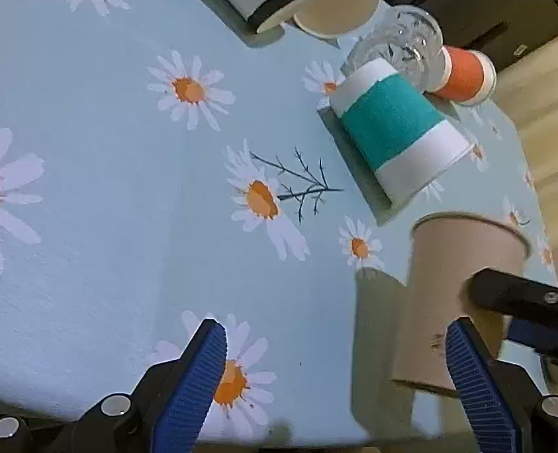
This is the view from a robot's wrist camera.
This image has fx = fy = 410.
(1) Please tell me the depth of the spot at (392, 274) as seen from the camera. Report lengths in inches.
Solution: Roughly 10.6in.
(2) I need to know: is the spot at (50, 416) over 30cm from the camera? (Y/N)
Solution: N.
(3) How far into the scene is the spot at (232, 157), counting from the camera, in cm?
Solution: Roughly 22.5cm.
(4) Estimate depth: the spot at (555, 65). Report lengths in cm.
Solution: Roughly 102.3cm.
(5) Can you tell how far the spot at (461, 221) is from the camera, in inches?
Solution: Roughly 7.4in.
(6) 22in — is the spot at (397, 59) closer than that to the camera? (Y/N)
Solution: Y.
